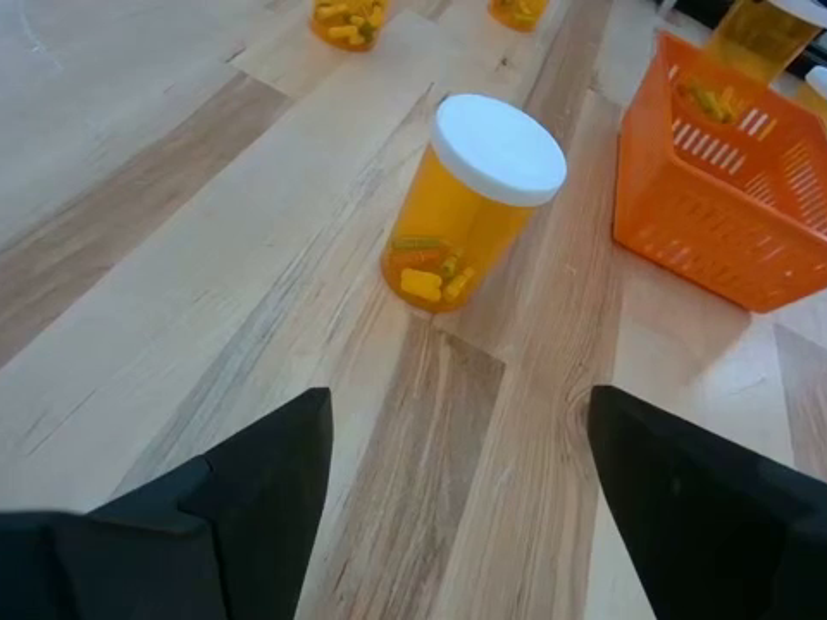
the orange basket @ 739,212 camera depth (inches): 9
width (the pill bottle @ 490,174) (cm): 4
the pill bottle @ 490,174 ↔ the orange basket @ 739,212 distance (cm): 14
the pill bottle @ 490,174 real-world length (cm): 8
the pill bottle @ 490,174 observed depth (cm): 16
